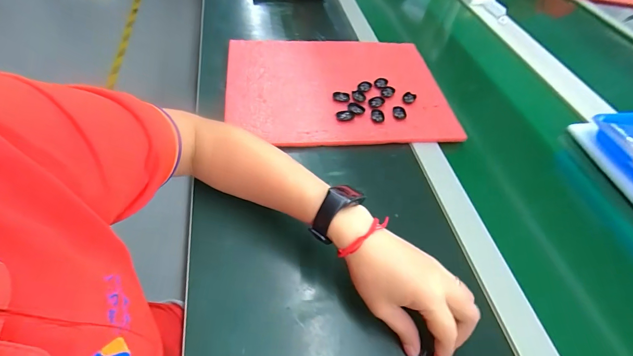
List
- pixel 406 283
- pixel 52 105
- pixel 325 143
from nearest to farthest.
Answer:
pixel 52 105 → pixel 406 283 → pixel 325 143

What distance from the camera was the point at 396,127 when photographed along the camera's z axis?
472mm

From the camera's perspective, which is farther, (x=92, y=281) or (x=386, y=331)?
(x=386, y=331)

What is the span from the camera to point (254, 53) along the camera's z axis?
1.803ft

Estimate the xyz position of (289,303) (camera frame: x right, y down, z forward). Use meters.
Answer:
(-0.027, 0.122, 0.310)

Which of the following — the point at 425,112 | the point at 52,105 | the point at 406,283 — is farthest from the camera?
the point at 425,112

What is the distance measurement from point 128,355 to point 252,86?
37.5 cm

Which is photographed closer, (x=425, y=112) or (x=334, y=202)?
(x=334, y=202)

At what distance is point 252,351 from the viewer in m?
0.280

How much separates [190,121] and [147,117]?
56mm

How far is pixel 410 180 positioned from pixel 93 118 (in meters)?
0.358

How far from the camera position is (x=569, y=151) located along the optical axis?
560mm

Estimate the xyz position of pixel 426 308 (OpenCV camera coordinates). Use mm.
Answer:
(87, 103, 251)

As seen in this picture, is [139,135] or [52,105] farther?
[139,135]

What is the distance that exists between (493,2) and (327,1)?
426 millimetres

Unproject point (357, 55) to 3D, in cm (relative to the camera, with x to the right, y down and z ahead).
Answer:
(7.1, -21.1, 54.9)

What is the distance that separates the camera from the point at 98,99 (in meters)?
0.249

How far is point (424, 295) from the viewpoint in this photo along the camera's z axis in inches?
9.85

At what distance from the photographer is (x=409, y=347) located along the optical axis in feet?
0.929

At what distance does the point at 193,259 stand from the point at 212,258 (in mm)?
18

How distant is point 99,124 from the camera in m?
0.236

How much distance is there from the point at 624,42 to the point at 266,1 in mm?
886

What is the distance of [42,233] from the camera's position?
186 mm
